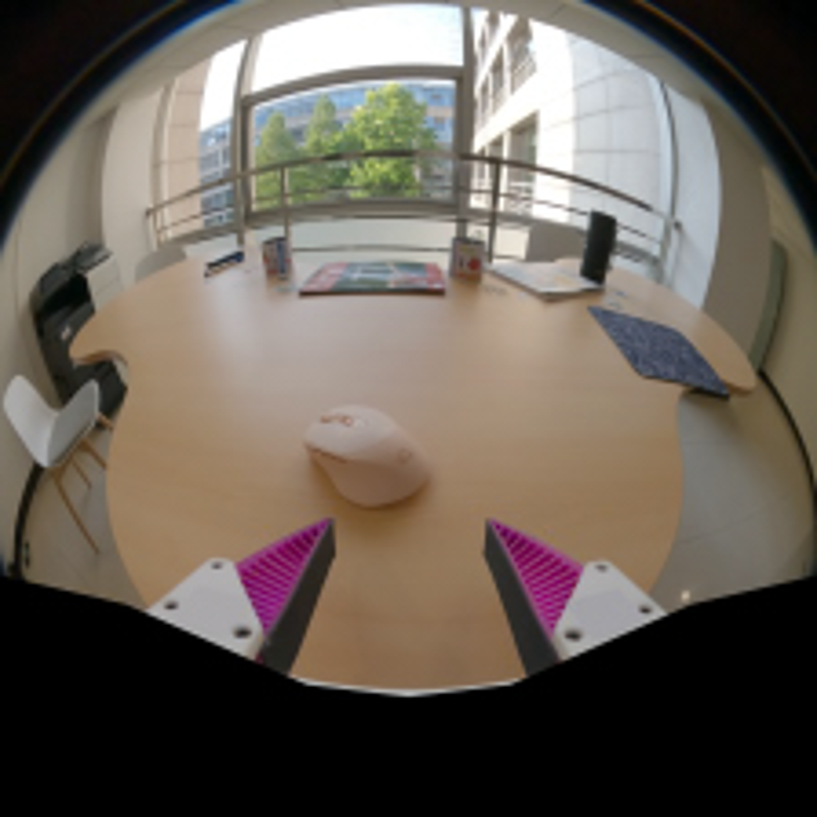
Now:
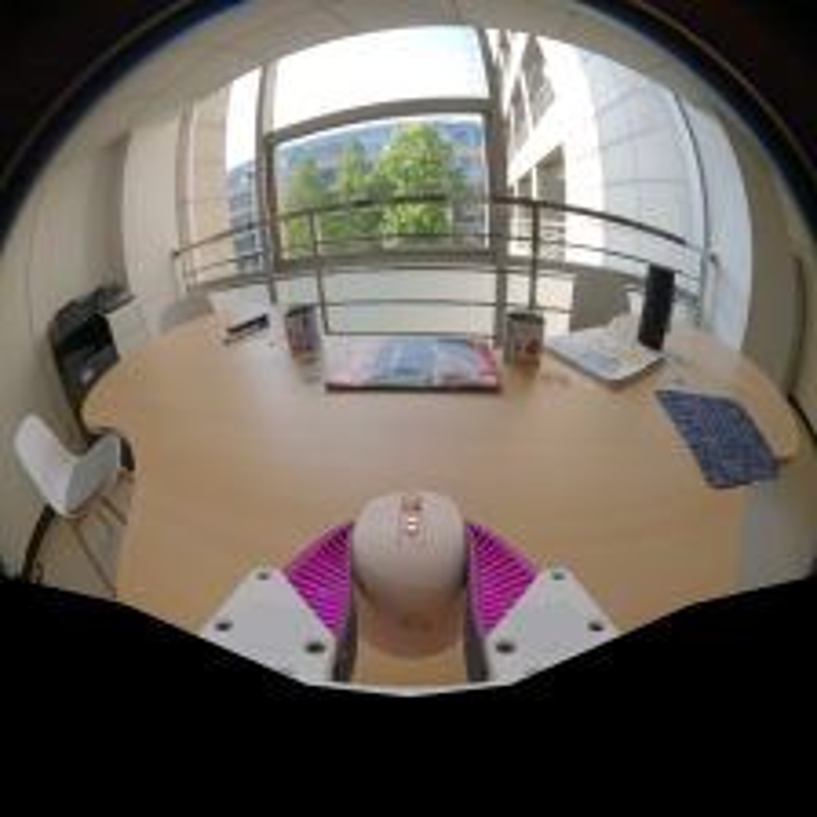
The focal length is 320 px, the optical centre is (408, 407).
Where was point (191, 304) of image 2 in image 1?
[163, 255]
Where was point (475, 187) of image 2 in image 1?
[446, 147]
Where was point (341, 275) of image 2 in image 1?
[307, 223]
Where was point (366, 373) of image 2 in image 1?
[332, 281]
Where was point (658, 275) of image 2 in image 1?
[599, 220]
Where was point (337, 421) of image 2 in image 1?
[308, 313]
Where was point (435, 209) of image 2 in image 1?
[403, 167]
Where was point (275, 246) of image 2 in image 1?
[246, 198]
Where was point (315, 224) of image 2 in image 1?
[285, 177]
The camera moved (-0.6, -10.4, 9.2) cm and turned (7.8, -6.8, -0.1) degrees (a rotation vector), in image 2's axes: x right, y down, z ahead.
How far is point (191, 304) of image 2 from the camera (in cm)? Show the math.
Match in image 1: (163, 255)
Lens distortion: too large to triangulate
Estimated depth ≈ 138.0 cm
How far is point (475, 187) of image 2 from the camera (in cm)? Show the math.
Match in image 1: (446, 147)
Lens distortion: too large to triangulate
Estimated depth ≈ 146.2 cm
